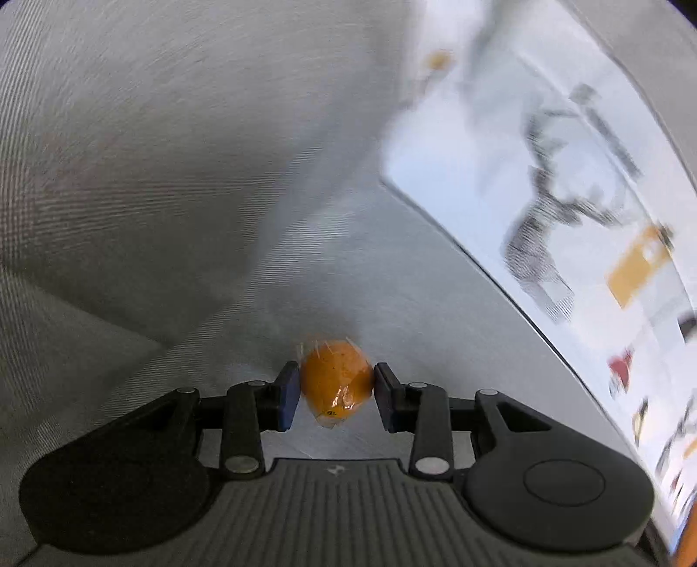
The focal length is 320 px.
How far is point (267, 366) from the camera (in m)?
0.189
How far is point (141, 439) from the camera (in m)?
0.061
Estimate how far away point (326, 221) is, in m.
0.226
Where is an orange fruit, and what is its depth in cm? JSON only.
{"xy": [336, 377], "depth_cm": 13.8}
